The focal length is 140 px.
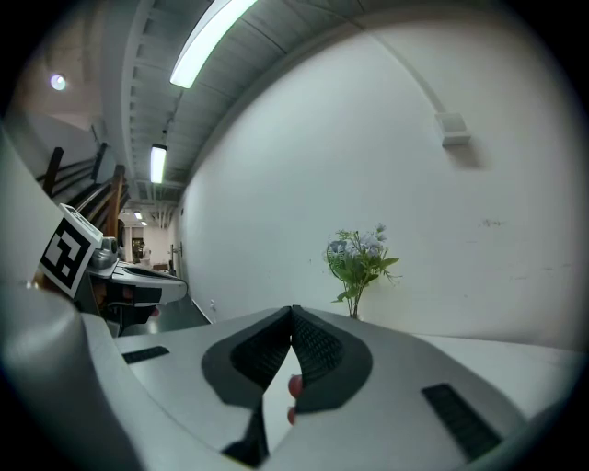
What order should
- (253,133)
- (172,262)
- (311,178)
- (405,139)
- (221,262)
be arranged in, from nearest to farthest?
(405,139)
(311,178)
(253,133)
(221,262)
(172,262)

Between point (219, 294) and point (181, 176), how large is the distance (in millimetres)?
2751

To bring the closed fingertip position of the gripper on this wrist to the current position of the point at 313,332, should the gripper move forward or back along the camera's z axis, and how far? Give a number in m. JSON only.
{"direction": "back", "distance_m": 0.028}

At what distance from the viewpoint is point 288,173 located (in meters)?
0.580

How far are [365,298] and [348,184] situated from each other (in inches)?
14.18

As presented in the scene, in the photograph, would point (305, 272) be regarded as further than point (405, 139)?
Yes

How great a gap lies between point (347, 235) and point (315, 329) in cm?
24.4

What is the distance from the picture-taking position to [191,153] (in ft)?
5.919

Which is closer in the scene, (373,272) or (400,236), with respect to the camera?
(373,272)

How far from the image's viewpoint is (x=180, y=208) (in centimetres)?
262.9

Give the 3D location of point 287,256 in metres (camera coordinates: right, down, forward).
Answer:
(-0.031, 0.088, 0.580)

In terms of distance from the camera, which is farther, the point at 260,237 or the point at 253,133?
the point at 253,133

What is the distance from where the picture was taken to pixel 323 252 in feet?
1.552

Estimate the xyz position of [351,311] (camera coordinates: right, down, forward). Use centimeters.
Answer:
(12.0, 16.3, 26.5)

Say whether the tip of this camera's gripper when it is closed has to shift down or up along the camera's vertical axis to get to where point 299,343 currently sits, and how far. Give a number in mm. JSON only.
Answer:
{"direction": "down", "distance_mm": 29}

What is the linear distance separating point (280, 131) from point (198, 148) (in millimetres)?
2041

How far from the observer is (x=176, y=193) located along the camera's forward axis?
2957 mm

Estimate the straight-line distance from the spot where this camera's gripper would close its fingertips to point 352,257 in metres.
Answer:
0.202

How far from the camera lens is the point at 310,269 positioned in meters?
0.505

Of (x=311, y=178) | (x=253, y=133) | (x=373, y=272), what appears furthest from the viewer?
(x=253, y=133)

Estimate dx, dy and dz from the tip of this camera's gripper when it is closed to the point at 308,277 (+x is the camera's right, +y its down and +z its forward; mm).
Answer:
(59, 105, 403)

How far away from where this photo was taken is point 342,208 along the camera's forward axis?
16.87 inches

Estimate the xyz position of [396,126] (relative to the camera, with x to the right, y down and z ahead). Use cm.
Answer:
(30.9, -33.3, 30.3)

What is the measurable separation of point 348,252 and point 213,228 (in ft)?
4.017

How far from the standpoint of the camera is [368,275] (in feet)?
0.833

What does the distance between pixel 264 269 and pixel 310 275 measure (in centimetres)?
27.2

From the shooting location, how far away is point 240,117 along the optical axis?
0.944 m
